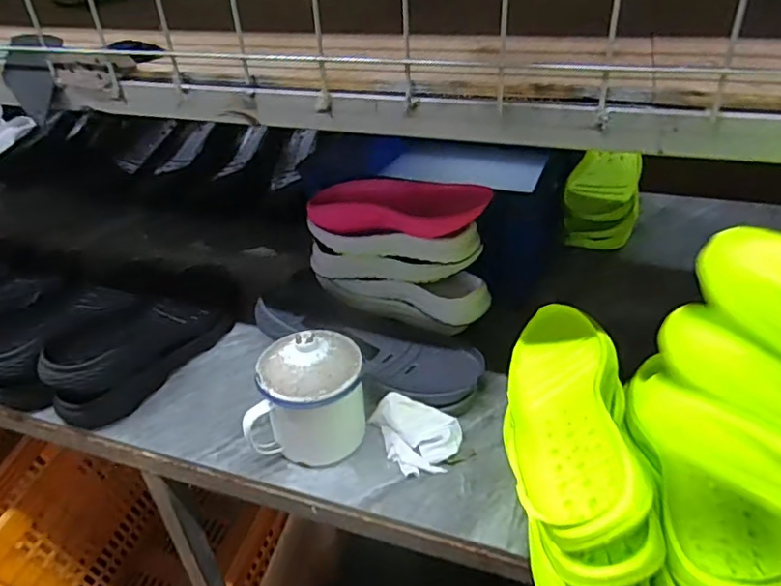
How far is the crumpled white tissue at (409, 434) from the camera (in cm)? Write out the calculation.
Edges: (369, 417), (456, 454)
True size ~ 9.8 cm
Apparent size = sqrt((456 - 369)**2 + (454 - 417)**2) = 95 px
Focal length ~ 580 px
Depth = focal length * true size / apparent size = 580 * 9.8 / 95 = 59.8 cm
